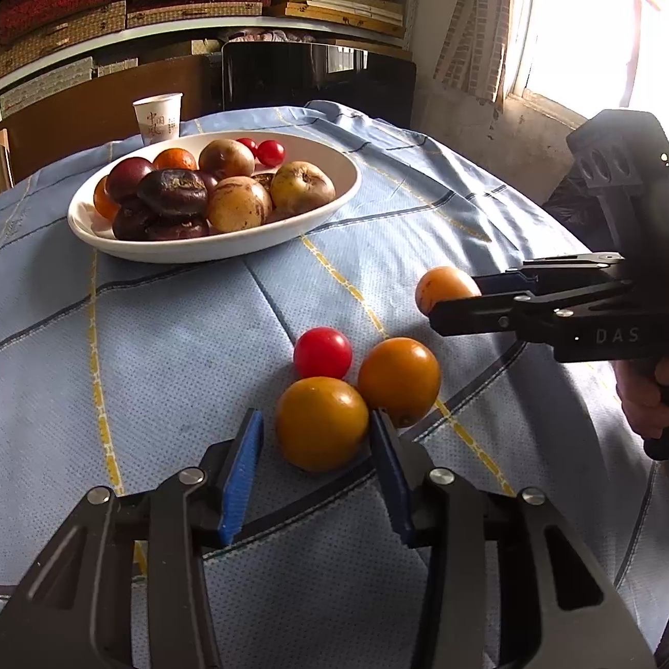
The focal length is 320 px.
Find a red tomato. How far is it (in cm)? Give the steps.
Position in the image: (322, 353)
Opposite edges: (293, 352), (352, 353)
Size in pixels = √((352 − 293)² + (353 − 352)²) = 59 px
Physical size ≈ 2.7 cm
Distance = focal length × physical size / size in pixels = 320 × 2.7 / 59 = 14.6 cm
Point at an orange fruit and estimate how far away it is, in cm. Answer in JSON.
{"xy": [322, 425], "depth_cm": 10.7}
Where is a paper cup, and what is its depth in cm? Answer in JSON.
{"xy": [158, 119], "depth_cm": 31.2}
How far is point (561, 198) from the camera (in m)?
0.852
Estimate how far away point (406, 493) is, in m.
0.073
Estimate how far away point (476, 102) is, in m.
1.032
